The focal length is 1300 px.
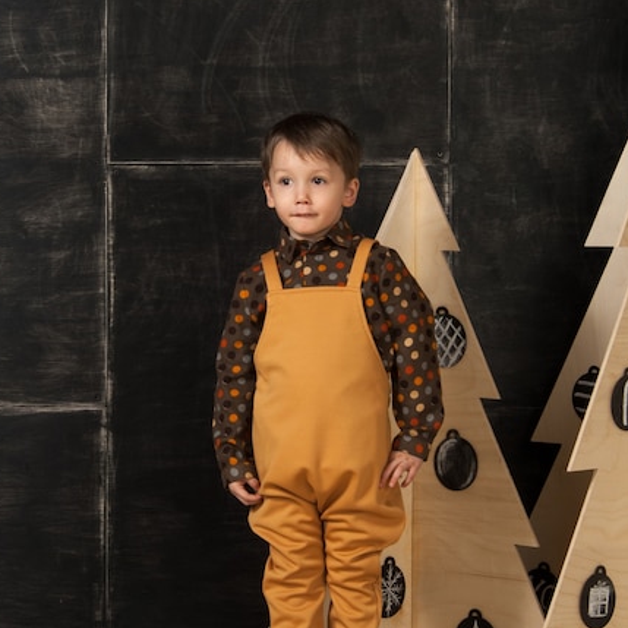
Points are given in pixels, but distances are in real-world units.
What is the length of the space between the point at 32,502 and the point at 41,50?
40.3 inches

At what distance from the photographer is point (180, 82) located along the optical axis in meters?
2.94

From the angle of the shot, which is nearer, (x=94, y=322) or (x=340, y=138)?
(x=340, y=138)

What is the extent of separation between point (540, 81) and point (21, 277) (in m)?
1.26

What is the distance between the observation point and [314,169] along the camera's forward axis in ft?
7.50

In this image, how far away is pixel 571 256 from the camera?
2.97 metres

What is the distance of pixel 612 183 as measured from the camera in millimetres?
2737

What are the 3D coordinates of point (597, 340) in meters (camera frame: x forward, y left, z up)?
(2.74, -0.60, -0.06)

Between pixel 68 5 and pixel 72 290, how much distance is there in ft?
2.11

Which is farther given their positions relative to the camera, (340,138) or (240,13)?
(240,13)

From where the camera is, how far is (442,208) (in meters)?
2.83

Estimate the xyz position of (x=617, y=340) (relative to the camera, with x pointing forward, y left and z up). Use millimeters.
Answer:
(2453, -571, -50)

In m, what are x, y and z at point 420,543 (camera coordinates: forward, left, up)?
(2.62, -0.22, -0.47)

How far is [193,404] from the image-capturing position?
9.68 feet

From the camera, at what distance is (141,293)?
2943mm

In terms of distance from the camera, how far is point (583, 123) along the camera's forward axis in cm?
296

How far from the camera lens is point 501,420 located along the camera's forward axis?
2971 millimetres

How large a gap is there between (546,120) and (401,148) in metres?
0.33

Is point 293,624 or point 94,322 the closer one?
point 293,624

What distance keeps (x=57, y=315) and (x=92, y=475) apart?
37 cm

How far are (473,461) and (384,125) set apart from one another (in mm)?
829
